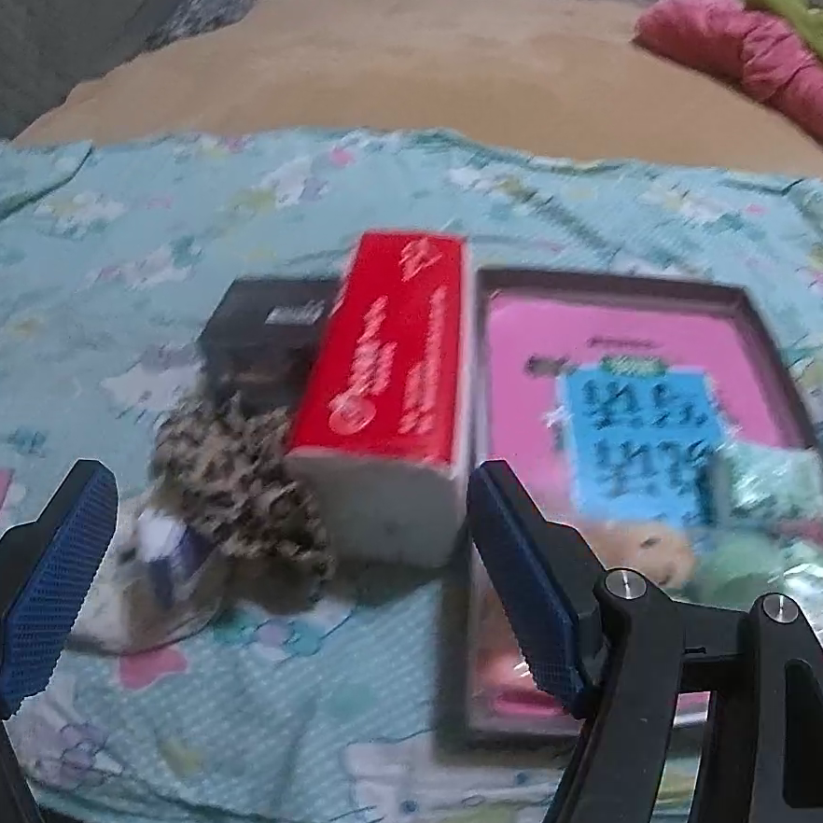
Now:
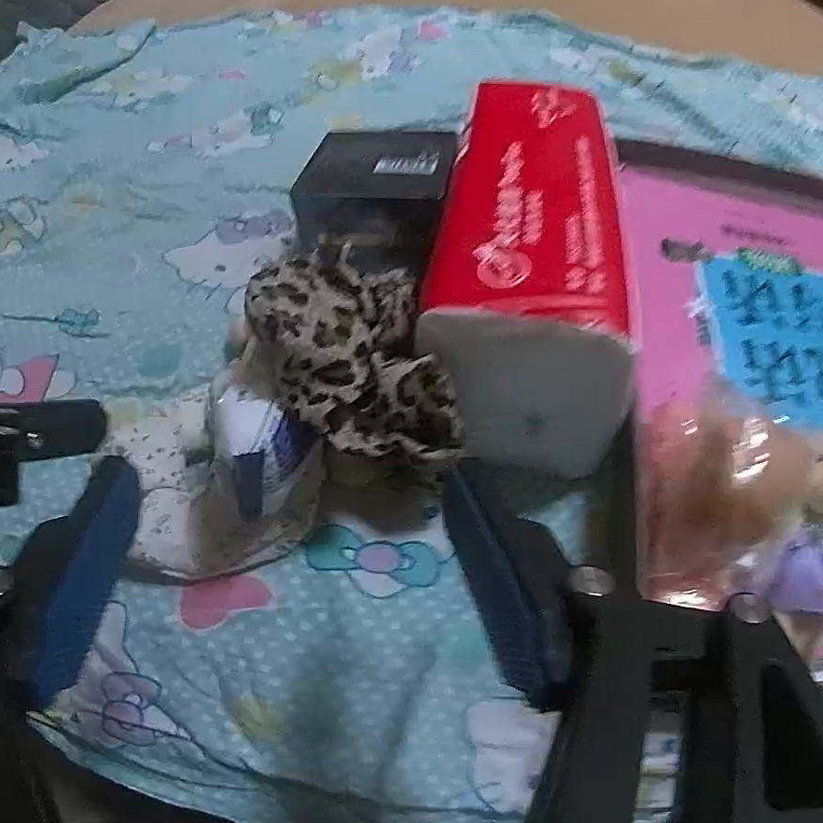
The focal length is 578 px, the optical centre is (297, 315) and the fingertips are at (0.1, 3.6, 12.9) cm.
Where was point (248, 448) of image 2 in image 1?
[157, 556]
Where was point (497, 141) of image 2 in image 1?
[365, 296]
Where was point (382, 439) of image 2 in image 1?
[261, 545]
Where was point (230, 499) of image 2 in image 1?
[151, 592]
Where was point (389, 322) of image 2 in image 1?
[267, 456]
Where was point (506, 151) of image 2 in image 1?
[371, 306]
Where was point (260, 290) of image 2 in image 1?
[166, 438]
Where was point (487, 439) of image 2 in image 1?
[355, 540]
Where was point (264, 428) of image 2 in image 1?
[169, 541]
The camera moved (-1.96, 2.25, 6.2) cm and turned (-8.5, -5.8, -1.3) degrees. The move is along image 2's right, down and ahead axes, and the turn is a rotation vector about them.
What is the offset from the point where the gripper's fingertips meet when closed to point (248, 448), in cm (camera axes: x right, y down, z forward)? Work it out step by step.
In image 1: (157, 556)
Lens distortion: too large to triangulate
Depth ≈ 15.8 cm
Right of the camera = (x - centre x) · depth / focal length = (248 - 297) · 15.8 / 578 = -1.3 cm
Down from the camera = (y - centre y) · depth / focal length = (448 - 315) · 15.8 / 578 = 3.6 cm
Offset = (right, down, depth) - fingertips = (-1.3, 3.6, 15.8) - (0.1, 3.6, 12.9) = (-1.4, 0.0, 2.9) cm
Is that point where the fingertips would close? no
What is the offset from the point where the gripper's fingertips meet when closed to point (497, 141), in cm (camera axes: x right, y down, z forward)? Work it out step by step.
In image 1: (365, 296)
Lens distortion: too large to triangulate
Depth ≈ 23.2 cm
Right of the camera ≈ 8.7 cm
Down from the camera ≈ -7.6 cm
Offset = (right, down, depth) - fingertips = (8.7, -7.6, 23.2) - (0.1, 3.6, 12.9) = (8.6, -11.2, 10.3) cm
Is that point where the fingertips would close? no
